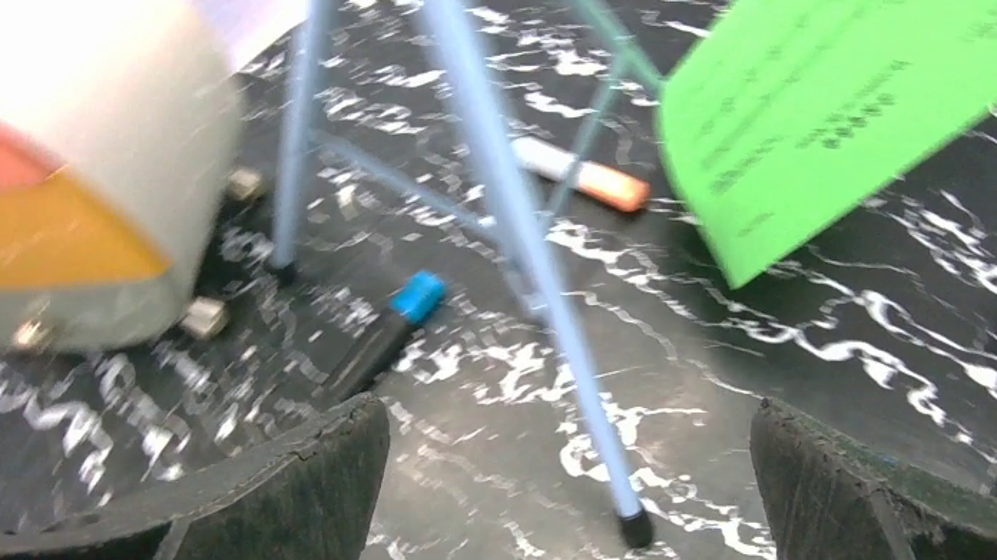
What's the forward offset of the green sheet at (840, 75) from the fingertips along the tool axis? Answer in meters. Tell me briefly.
I'd say 0.188 m.
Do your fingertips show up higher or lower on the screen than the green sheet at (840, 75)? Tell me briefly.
The fingertips are lower in the image.
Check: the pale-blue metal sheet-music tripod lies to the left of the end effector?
Yes.
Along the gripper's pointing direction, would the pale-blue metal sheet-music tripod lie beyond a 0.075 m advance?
Yes.
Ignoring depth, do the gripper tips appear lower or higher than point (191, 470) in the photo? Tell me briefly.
The gripper tips are higher in the photo.
